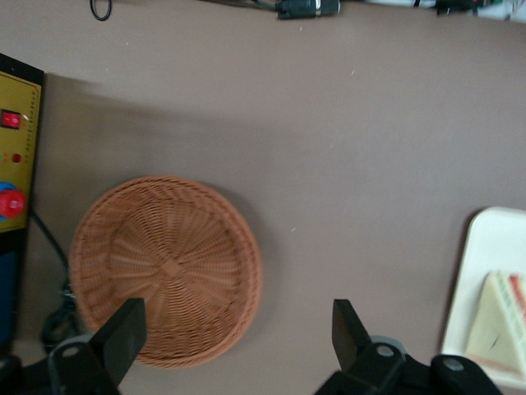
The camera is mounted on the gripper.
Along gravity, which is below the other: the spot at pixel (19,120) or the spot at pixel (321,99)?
the spot at pixel (321,99)
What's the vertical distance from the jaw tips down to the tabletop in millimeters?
approx. 345mm
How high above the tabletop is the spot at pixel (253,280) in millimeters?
approx. 55mm
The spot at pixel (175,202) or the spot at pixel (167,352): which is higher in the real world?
the spot at pixel (167,352)
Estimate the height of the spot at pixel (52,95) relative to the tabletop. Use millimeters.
approx. 0mm
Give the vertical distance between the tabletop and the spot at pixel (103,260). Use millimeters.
approx. 21mm
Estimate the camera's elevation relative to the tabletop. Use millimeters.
approx. 502mm
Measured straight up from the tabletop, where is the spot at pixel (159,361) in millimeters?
approx. 53mm
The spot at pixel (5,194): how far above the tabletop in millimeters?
approx. 77mm
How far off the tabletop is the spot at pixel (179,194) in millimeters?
approx. 33mm
